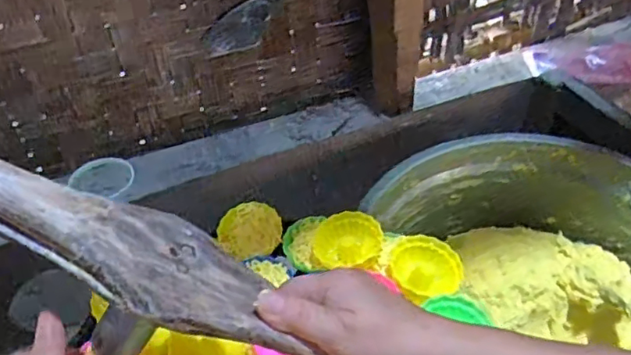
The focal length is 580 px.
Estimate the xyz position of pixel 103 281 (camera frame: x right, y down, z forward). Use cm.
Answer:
(-11.4, 5.6, 31.1)

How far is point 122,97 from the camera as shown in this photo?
2.500ft

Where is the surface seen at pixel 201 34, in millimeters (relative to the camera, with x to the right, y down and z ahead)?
(-145, -180, 731)

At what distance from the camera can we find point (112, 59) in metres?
0.717

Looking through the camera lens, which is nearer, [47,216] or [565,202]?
[47,216]

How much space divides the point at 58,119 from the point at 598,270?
694 mm

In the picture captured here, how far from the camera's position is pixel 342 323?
0.333 metres

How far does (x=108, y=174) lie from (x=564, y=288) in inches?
23.66

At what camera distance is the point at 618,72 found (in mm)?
970

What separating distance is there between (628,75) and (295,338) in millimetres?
856

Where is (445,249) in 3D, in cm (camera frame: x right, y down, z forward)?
(11.2, 6.1, 49.8)

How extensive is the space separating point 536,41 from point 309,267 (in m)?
0.701

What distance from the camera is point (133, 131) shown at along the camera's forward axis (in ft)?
2.659

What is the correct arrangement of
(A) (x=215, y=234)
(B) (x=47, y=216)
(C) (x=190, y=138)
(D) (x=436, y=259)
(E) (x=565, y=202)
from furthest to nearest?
(C) (x=190, y=138) → (E) (x=565, y=202) → (A) (x=215, y=234) → (D) (x=436, y=259) → (B) (x=47, y=216)

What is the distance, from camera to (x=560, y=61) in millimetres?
915

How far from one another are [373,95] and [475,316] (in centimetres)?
48.1

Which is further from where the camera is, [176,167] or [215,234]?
[176,167]

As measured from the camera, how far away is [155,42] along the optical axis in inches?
28.15

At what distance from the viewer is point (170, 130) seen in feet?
2.725

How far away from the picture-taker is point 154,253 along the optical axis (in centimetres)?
32.2

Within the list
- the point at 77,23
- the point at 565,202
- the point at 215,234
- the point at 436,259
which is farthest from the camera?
the point at 565,202

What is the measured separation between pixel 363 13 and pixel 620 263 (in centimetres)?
45.6

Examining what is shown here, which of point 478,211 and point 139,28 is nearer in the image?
point 139,28
